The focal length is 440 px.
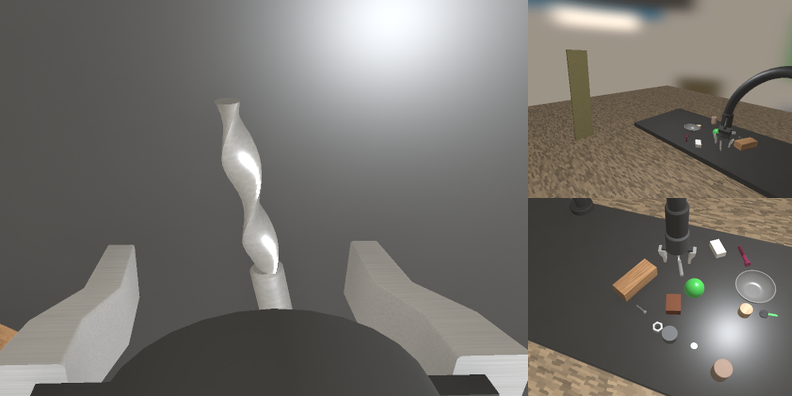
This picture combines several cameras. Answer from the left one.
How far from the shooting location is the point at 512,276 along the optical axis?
0.176 meters

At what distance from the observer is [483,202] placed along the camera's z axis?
16.0cm

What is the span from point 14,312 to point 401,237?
0.464 ft

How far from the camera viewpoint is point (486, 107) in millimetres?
145

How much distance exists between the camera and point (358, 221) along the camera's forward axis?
0.156 meters

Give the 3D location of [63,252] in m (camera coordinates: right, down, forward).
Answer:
(-0.069, 0.019, 0.145)

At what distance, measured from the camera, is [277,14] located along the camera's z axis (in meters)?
0.124

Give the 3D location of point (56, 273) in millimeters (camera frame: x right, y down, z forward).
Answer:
(-73, 27, 149)

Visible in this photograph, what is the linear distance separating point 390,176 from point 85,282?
11.1cm

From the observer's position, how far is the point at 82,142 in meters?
0.131

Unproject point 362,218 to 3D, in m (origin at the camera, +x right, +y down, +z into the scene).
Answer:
(0.033, 0.007, 0.156)

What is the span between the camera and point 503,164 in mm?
155

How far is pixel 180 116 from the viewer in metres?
0.132

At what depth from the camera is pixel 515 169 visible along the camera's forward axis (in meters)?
0.156
